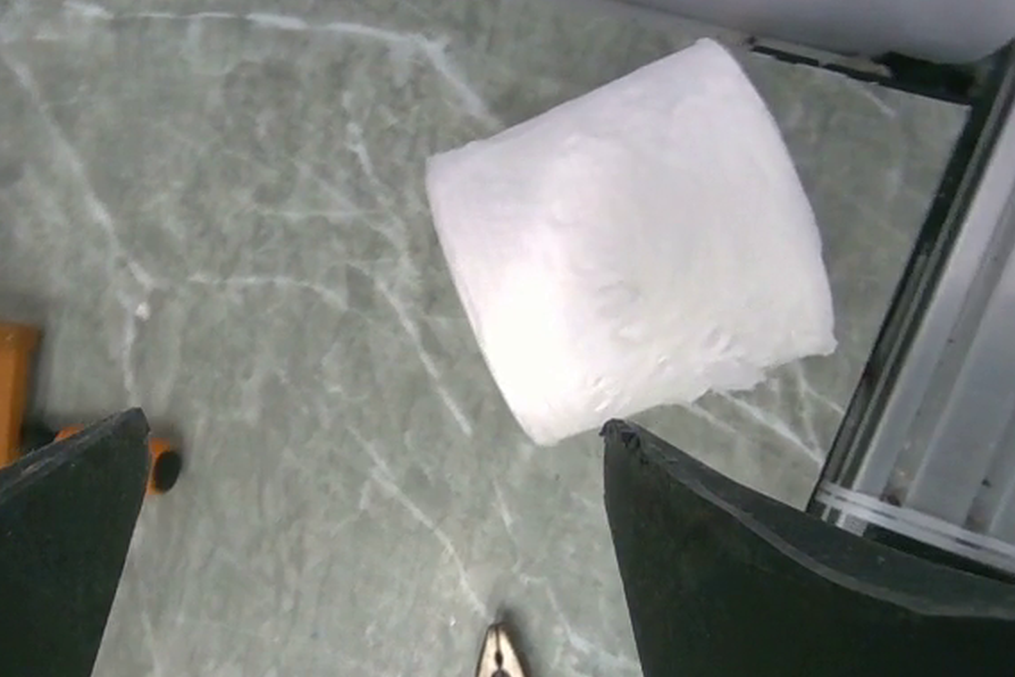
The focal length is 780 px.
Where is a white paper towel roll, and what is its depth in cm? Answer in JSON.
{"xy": [628, 234], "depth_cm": 22.6}
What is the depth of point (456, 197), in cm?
24.7
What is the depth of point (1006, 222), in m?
0.291
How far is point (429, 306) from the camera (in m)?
0.354
